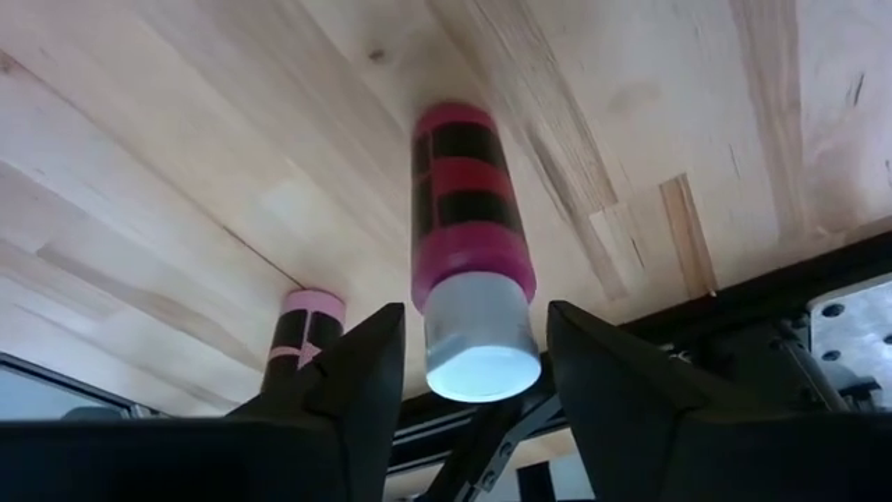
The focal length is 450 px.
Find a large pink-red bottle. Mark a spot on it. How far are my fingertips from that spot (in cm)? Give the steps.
Where the fingertips would meet: pixel (487, 327), depth: about 10.9 cm
Large pink-red bottle: pixel (471, 265), depth: about 10.9 cm
Forward = object depth - fingertip depth = 10.9 - 10.9 = 0.0 cm
Right of the fingertips: about -0.4 cm
Down from the fingertips: about -1.5 cm
Straight-line distance = sqrt(forward^2 + right^2 + down^2) = sqrt(0.0^2 + (-0.4)^2 + (-1.5)^2) = 1.6 cm
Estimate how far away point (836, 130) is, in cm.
18.0
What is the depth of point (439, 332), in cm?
10.3
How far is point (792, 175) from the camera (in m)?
0.20
